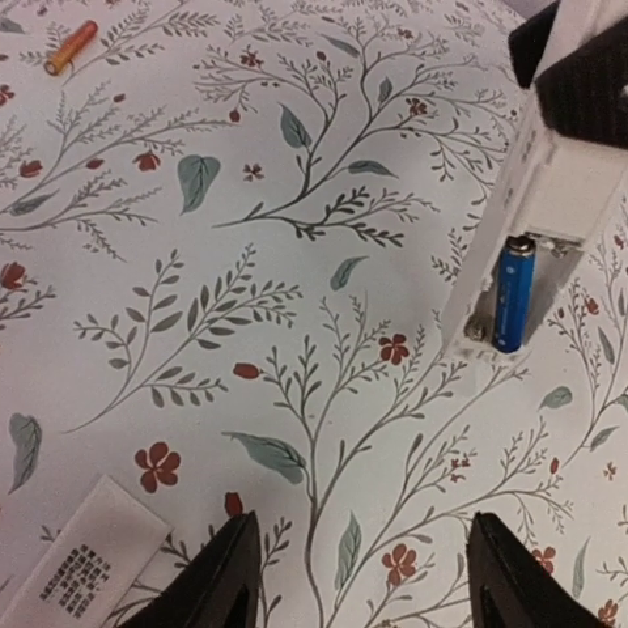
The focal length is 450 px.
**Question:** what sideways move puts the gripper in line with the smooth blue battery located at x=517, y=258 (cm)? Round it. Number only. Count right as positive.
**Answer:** 4

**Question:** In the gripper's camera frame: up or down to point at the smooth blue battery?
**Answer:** up

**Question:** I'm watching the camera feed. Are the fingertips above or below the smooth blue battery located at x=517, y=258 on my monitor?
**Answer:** below

